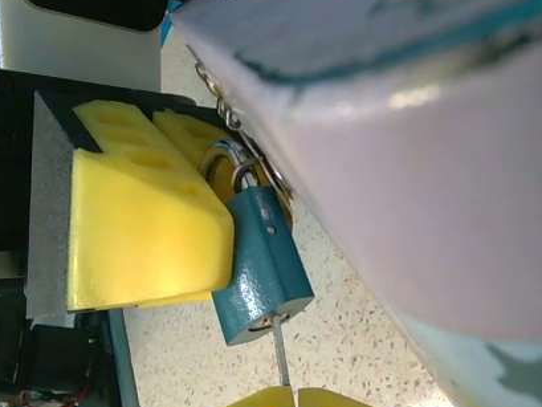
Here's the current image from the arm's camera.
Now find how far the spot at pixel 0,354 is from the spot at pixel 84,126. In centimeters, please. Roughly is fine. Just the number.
41
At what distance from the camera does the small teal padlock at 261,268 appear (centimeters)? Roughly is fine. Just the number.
10
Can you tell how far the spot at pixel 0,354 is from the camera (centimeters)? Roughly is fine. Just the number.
45
